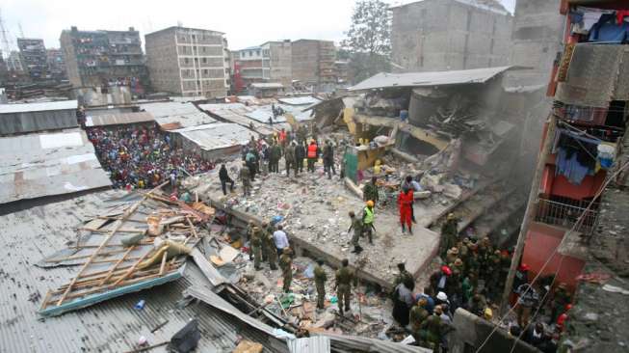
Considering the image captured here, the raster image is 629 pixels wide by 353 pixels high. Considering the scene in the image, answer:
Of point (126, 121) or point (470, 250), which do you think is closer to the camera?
point (470, 250)

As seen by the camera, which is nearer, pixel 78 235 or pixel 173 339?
pixel 173 339

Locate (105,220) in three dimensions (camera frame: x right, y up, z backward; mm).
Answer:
(-5425, -1138, -8695)

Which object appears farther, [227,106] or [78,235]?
[227,106]

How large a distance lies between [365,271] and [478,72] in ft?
32.9

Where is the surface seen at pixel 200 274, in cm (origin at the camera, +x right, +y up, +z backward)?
(-226, -194, -665)

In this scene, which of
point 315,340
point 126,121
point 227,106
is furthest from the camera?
point 227,106

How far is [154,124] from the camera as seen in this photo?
923 inches

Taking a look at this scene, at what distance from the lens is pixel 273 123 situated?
25000 millimetres

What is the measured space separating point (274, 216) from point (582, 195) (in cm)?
847

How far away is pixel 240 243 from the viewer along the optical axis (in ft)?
35.1

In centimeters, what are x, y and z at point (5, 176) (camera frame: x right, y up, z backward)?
(-1165, -2, -1262)

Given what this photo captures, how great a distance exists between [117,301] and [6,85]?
4937 cm

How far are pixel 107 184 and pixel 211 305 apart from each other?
9.52m

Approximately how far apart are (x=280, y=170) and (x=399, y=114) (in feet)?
19.9

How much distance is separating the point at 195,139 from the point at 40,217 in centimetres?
1131

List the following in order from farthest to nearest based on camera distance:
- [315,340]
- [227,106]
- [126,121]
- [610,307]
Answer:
1. [227,106]
2. [126,121]
3. [315,340]
4. [610,307]

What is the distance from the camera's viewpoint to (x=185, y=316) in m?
5.60

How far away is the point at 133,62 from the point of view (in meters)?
45.7

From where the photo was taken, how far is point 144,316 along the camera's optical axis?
18.4ft

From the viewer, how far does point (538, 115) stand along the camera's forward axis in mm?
14375

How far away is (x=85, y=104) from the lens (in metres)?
28.6

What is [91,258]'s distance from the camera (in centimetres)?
671
